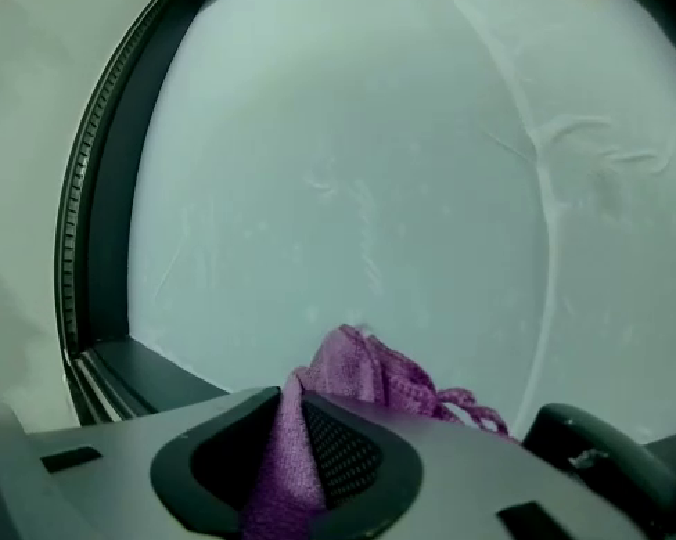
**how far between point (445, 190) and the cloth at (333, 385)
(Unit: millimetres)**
117 millimetres

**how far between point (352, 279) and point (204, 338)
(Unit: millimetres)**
130 millimetres

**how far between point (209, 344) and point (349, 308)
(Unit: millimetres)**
118 millimetres

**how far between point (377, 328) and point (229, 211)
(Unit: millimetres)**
128 millimetres

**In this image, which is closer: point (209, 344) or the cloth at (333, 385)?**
The cloth at (333, 385)

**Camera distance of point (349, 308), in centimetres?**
11.2 centimetres

